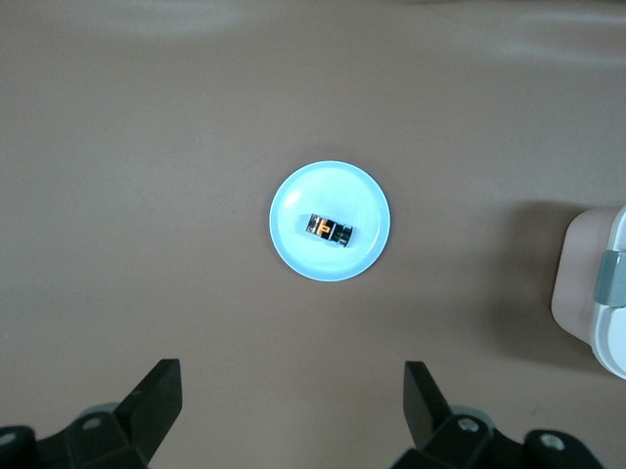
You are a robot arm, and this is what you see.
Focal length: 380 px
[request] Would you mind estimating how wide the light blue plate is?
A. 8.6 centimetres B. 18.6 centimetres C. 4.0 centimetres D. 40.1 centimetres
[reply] B
